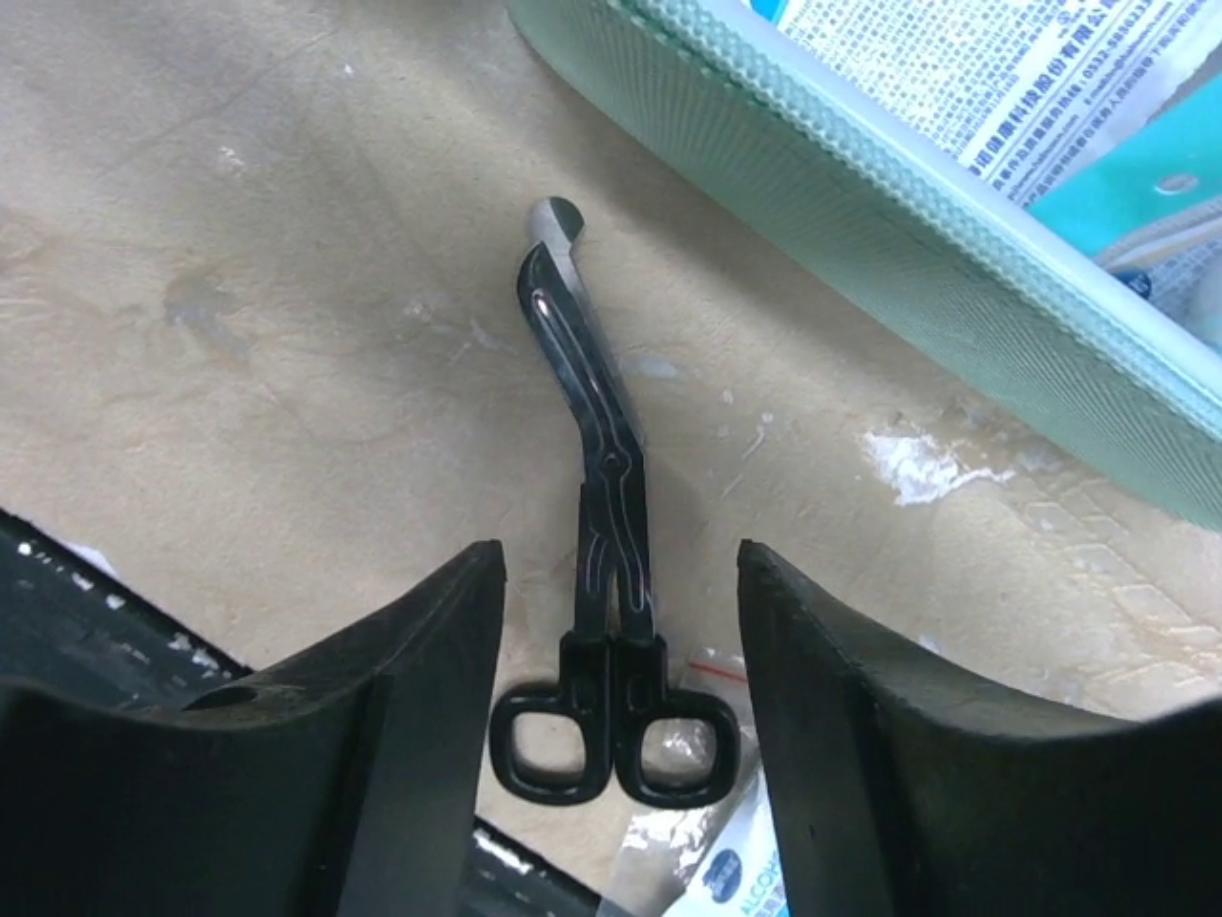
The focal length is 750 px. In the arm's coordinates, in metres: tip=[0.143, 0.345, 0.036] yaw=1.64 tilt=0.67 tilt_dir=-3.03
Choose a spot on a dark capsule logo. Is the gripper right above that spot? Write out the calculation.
Dark capsule logo: pixel (722, 877)
Going straight down, the gripper lands at: (623, 528)
Gap right in the picture ≈ 0.025 m
Gap up in the picture ≈ -0.097 m
Picture right, in the arm's axes = (cos(yaw), sin(yaw)) = (cos(1.64), sin(1.64)) = (-0.069, 0.998)
Picture up, in the arm's axes = (-sin(yaw), cos(yaw)) = (-0.998, -0.069)
Move = gap right × picture right + gap up × picture up = 0.025 × (-0.069, 0.998) + (-0.097) × (-0.998, -0.069) = (0.095, 0.032) m
Target = tip + move = (0.143, 0.345) + (0.095, 0.032) = (0.238, 0.377) m
Distance to move = √(0.095² + 0.032²) = 0.100 m
Lined up (within 0.02 m)? 0.100 ≥ 0.02, so no
